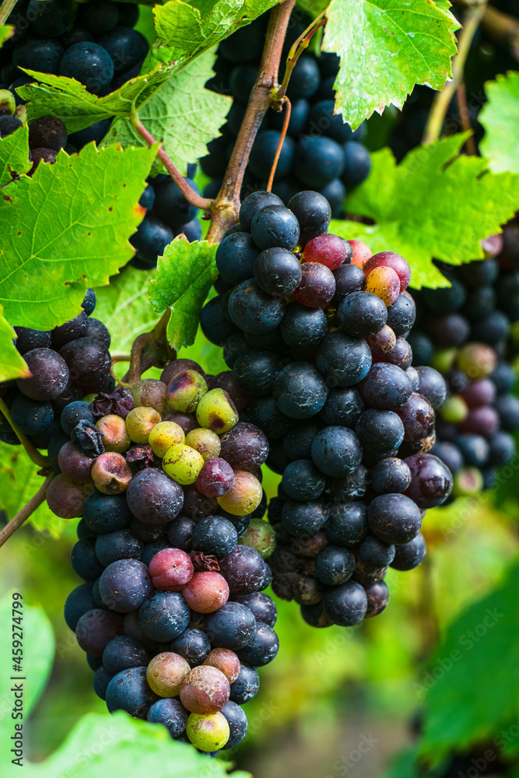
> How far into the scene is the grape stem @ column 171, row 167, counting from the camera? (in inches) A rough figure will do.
about 11 inches
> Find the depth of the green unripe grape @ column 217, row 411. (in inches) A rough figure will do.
about 10 inches
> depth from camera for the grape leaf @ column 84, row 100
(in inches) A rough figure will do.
about 10 inches
